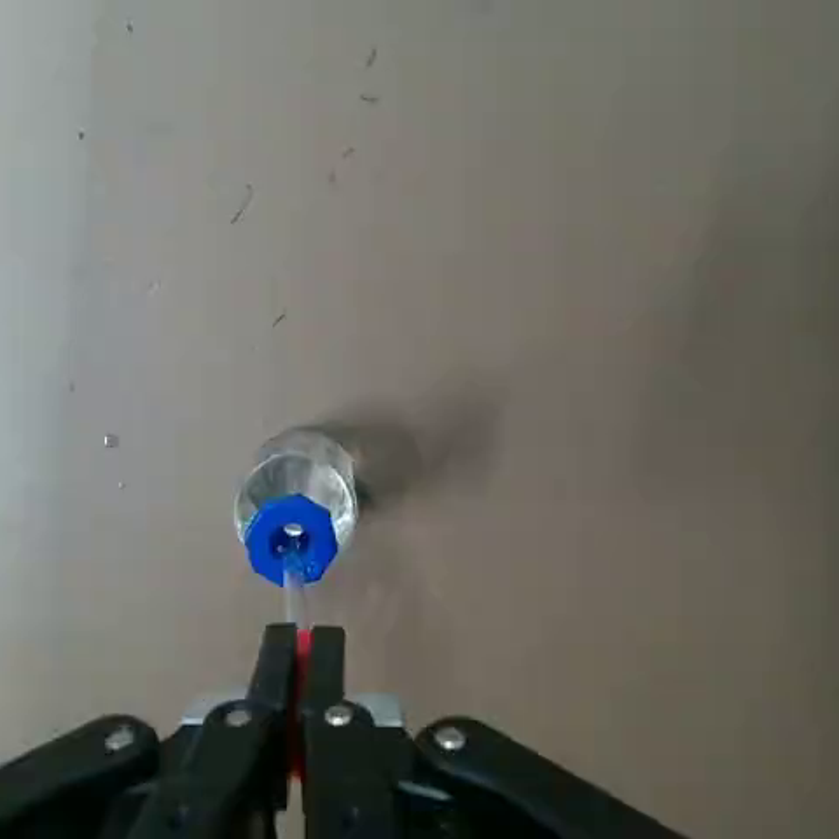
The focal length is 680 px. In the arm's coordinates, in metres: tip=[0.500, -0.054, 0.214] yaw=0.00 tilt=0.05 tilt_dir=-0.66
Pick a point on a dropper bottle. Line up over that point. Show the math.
Dropper bottle: at (294, 499)
Where the gripper would land: (313, 524)
Offset right in the picture ≈ -0.007 m
Offset up in the picture ≈ 0.009 m
Picture right, in the arm's axes = (cos(yaw), sin(yaw)) = (cos(0.00), sin(0.00)) = (1.000, 0.000)
Picture up, in the arm's axes = (-sin(yaw), cos(yaw)) = (0.000, 1.000)
Move = offset right · picture right + offset up · picture up = -0.007 · (1.000, 0.000) + 0.009 · (0.000, 1.000) = (-0.007, 0.009) m
New position = tip + move = (0.500, -0.054) + (-0.007, 0.009) = (0.493, -0.045) m
Distance to move = √((-0.007)² + 0.009²) = 0.011 m
Lined up before moving (within 0.02 m)? 0.011 < 0.02, so yes
